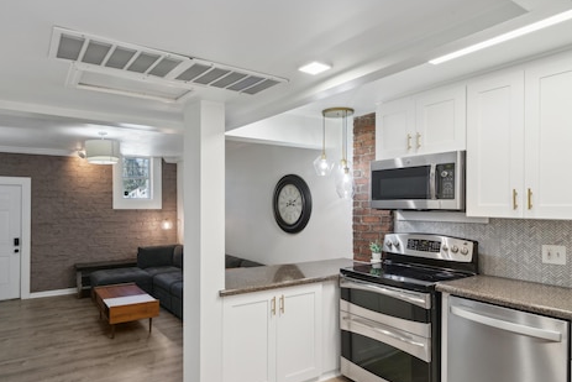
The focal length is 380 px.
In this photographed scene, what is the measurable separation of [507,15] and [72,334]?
15.9ft

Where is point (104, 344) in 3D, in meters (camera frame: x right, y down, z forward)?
(-2.00, 1.69, 3.90)

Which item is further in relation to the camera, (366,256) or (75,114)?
(366,256)

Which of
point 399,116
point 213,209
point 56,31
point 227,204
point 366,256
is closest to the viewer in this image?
point 56,31

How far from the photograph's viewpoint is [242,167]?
6.11 metres

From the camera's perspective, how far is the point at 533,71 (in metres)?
2.49

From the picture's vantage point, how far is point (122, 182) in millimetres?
6698

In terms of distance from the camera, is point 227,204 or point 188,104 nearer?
point 188,104

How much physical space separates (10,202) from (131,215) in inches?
76.4

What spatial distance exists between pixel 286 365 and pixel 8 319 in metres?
4.06

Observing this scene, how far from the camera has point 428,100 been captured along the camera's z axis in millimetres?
3021

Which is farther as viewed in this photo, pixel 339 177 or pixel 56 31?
pixel 339 177

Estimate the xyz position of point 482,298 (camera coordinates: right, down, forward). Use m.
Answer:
(1.16, 0.64, 2.37)

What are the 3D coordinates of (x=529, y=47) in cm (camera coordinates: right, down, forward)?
(137, -81, 235)

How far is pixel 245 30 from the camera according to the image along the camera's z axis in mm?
1686

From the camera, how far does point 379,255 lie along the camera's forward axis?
11.7 ft

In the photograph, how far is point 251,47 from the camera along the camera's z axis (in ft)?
6.16

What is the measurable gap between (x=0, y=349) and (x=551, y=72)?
17.2ft

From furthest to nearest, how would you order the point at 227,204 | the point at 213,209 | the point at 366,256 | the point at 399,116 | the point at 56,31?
the point at 227,204, the point at 366,256, the point at 399,116, the point at 213,209, the point at 56,31

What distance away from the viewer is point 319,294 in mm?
3139

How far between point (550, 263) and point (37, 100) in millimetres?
3657

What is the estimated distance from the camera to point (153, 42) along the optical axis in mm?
1744

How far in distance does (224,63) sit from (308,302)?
1.96 metres
